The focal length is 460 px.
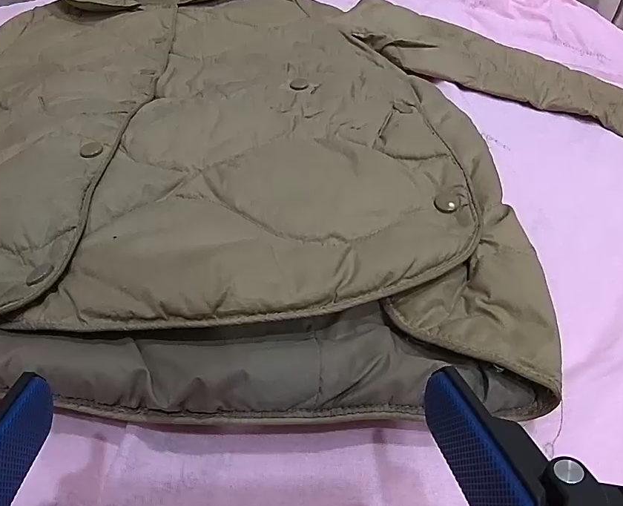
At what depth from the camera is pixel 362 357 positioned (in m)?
0.16

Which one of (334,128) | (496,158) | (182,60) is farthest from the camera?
(182,60)

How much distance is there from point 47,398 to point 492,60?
486mm

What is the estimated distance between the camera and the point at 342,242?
0.19m

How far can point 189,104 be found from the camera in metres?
0.27

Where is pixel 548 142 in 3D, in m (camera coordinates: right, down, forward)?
(0.205, -0.092, 0.347)

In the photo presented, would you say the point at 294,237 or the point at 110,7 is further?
the point at 110,7

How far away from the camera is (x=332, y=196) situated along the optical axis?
214mm

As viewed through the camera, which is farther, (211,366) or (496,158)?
(496,158)

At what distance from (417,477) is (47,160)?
23.2 centimetres

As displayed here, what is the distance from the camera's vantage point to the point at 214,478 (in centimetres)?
14.7

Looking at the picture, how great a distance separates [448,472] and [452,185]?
0.463 ft

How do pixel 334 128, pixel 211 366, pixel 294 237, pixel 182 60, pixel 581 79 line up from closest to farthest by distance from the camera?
pixel 211 366
pixel 294 237
pixel 334 128
pixel 182 60
pixel 581 79

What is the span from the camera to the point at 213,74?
1.104 ft

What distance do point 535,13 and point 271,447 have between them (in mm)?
751

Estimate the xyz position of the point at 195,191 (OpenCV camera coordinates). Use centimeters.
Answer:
(-5.4, -2.9, 21.1)

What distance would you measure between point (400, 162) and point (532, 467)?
0.611 ft

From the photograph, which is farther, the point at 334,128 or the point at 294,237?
the point at 334,128

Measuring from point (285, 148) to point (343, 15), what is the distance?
11.87 inches

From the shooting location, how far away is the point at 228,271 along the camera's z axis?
17.1 cm

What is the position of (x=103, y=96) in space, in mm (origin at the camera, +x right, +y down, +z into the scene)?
(-147, -114, 293)

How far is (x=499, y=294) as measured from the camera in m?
0.18

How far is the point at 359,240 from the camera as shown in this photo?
193mm
